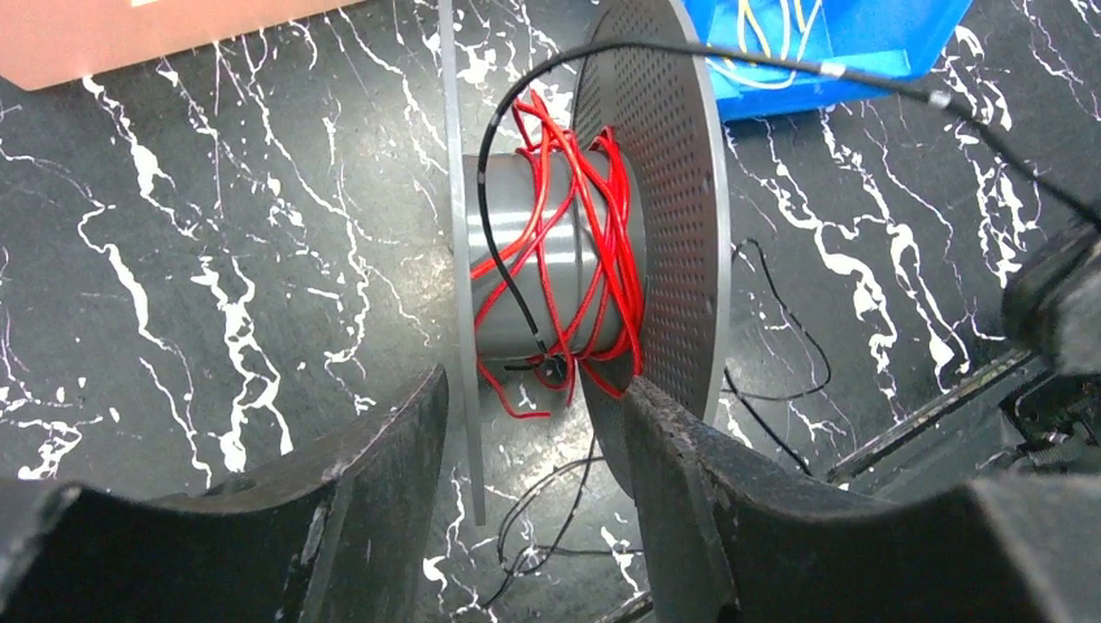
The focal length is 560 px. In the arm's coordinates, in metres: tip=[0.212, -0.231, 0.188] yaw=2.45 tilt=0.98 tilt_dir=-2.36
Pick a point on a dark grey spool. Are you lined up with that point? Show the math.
Dark grey spool: at (656, 221)
Where the gripper would land, going straight down: (492, 377)
Offset right in the picture: about 0.042 m
Offset up in the picture: about 0.050 m
Picture right, in the arm's axes = (cos(yaw), sin(yaw)) = (cos(2.45), sin(2.45)) = (-0.770, 0.638)
Picture up, in the arm's axes = (-sin(yaw), cos(yaw)) = (-0.638, -0.770)
Move = offset right * picture right + offset up * picture up = 0.042 * (-0.770, 0.638) + 0.050 * (-0.638, -0.770) = (-0.064, -0.012) m
New position = tip + move = (0.212, -0.231) + (-0.064, -0.012) = (0.148, -0.243) m
Length of the move = sqrt((-0.064)^2 + (-0.012)^2) = 0.065 m
Lined up (within 0.02 m)? 0.065 >= 0.02, so no
